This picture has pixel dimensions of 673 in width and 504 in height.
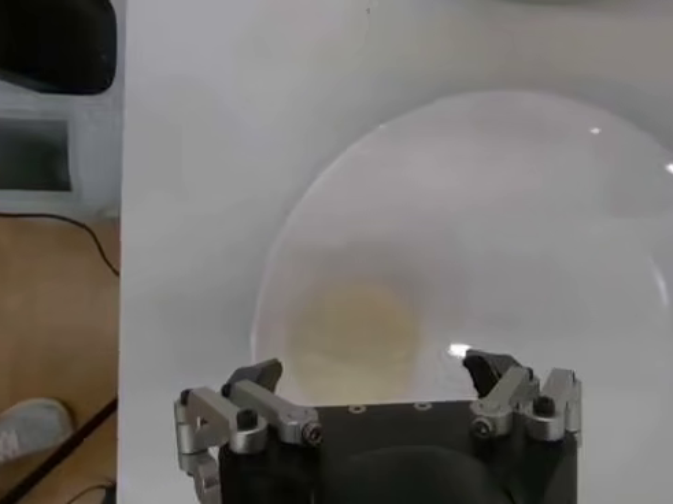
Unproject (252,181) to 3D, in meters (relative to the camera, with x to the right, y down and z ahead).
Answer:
(-0.053, -0.045, 0.293)

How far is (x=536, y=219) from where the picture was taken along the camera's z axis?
0.287 metres

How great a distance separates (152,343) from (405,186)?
18.8 cm

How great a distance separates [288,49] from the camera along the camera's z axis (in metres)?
0.295

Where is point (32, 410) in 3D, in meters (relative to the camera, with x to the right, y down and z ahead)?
(-0.650, 0.338, 0.969)

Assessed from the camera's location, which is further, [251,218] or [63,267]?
[63,267]

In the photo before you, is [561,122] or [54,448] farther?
[54,448]

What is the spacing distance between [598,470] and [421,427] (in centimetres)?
22.6

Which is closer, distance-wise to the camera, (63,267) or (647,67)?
(647,67)

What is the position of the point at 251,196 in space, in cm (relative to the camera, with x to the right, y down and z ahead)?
(-5.4, -3.5, 29.3)

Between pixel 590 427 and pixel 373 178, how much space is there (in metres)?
0.220

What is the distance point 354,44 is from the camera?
296 mm

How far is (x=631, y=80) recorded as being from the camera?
300 mm

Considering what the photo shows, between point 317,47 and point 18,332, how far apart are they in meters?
1.020

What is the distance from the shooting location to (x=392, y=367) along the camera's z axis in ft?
0.946

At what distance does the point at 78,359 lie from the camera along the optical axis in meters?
0.993

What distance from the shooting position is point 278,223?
0.293 m

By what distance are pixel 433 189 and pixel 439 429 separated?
170 millimetres

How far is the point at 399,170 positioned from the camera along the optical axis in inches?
11.08

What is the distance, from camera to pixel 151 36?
29.3 centimetres

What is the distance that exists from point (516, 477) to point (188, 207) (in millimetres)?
239
